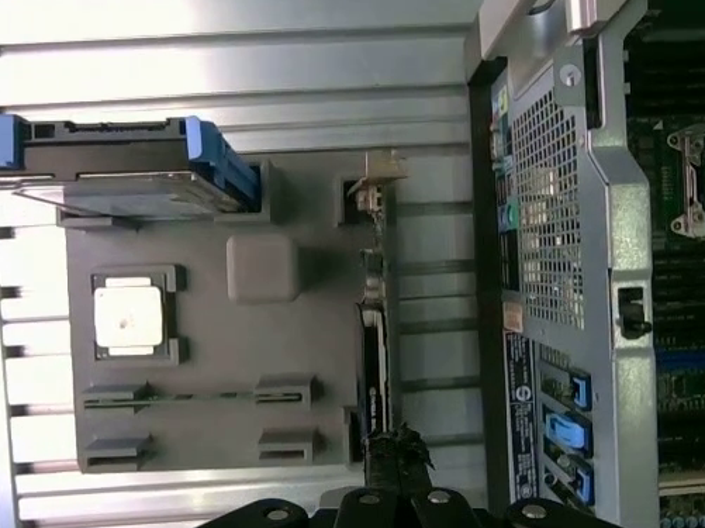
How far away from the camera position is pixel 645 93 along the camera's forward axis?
1.162 feet

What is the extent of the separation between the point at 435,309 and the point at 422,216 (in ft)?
0.21

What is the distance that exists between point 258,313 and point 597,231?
8.93 inches

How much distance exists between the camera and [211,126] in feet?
0.72

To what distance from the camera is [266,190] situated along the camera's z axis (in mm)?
331

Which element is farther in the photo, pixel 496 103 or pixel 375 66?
pixel 375 66

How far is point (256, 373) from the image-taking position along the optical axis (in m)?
0.37

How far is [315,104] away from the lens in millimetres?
376

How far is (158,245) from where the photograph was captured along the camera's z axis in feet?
1.21

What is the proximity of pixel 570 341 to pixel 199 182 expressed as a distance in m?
0.18

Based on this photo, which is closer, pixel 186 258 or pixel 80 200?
pixel 80 200

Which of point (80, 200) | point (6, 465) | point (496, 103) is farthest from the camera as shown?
point (6, 465)

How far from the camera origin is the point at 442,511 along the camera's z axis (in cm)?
10.1

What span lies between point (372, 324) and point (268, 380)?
0.355 feet

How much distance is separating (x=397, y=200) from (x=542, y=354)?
13.7 centimetres

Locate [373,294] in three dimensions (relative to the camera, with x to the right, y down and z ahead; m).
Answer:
(0.012, 0.017, 0.304)

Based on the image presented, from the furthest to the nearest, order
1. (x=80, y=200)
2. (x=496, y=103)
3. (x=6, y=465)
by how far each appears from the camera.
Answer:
(x=6, y=465), (x=496, y=103), (x=80, y=200)

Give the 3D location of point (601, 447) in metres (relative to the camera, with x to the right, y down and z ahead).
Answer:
(0.101, 0.074, 0.218)

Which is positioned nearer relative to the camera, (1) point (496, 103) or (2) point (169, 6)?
(1) point (496, 103)

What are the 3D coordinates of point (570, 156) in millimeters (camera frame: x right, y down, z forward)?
(95, -46, 239)

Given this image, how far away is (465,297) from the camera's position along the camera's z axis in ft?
1.23

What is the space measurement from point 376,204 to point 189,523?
256mm

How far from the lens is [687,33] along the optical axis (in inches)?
13.80
